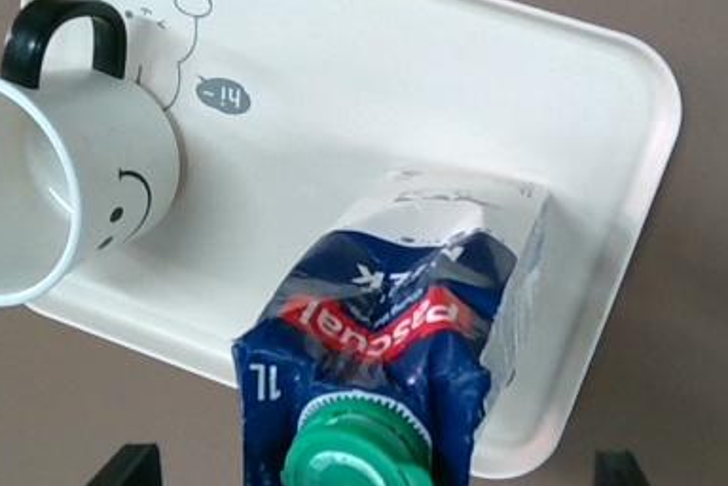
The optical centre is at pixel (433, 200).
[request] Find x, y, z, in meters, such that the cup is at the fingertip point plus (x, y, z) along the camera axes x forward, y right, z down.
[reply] (0.193, -0.195, -0.071)
